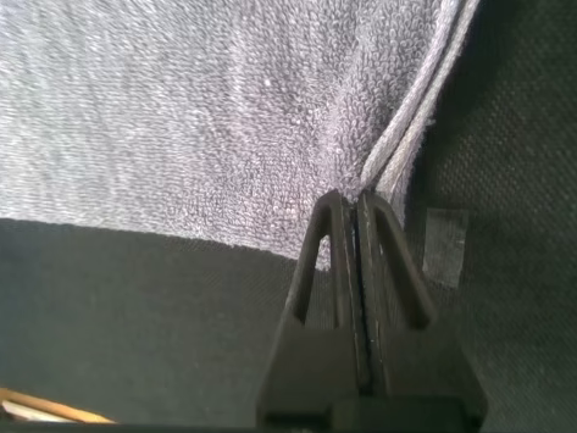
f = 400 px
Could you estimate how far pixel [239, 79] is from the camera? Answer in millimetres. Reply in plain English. The camera is 135 mm from pixel [239, 79].
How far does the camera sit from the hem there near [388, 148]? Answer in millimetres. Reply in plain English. The camera is 118 mm from the hem there near [388, 148].
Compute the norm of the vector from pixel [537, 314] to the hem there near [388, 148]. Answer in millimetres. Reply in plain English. ~81 mm
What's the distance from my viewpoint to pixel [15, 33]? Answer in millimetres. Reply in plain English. 163 mm.
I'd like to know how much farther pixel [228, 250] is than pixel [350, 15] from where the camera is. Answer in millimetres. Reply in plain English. It's 61 mm farther away.
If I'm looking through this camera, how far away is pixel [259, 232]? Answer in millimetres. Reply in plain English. 161 mm, roughly.
